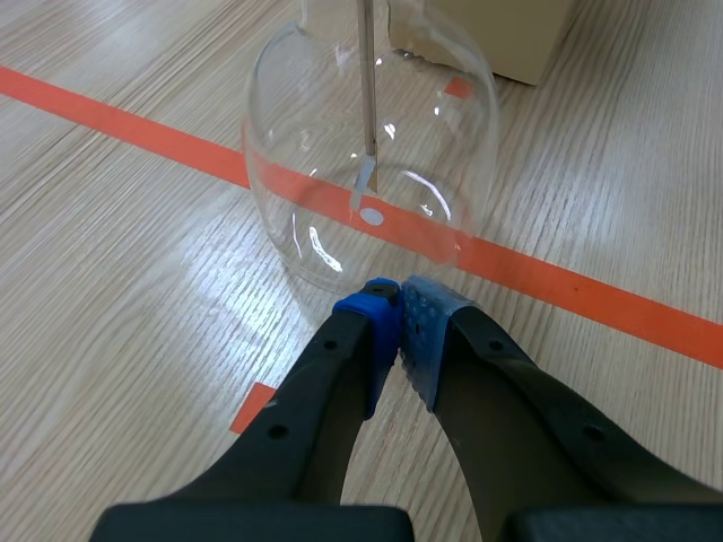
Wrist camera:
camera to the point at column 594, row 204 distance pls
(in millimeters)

Somewhere near 213 millimeters.

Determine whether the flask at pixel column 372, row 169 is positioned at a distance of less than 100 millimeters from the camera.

no

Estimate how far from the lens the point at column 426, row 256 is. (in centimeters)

The camera is 19.7 centimeters from the point at column 426, row 256.

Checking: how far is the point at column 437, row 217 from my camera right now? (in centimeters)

Roughly 21.0 centimeters.

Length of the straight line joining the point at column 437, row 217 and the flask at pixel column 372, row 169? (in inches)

Straight line: 1.7 inches.

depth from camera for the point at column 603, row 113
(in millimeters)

Roughly 247 millimeters from the viewpoint.

